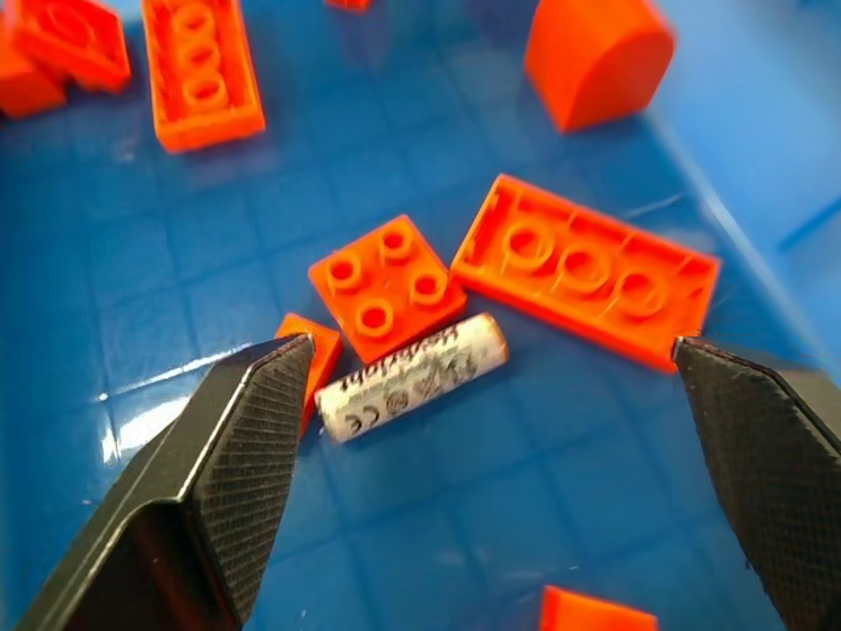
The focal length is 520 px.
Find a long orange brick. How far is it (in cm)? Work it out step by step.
Position in the image: (589, 287)
Endpoints: (471, 229), (703, 321)
Size in the image = √((703 − 471)² + (321 − 229)²) = 250 px
Real size ≈ 6.3 cm
Depth = focal length × real size ÷ size in the image = 520 × 6.3 ÷ 250 = 13.1 cm
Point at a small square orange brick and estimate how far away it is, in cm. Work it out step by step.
Position in the image: (386, 289)
Endpoints: (336, 320), (438, 257)
Size in the image = √((438 − 336)² + (320 − 257)²) = 120 px
Real size ≈ 3.2 cm
Depth = focal length × real size ÷ size in the image = 520 × 3.2 ÷ 120 = 13.9 cm
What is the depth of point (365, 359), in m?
0.130
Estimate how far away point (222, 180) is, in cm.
15.3
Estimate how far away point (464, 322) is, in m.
0.137
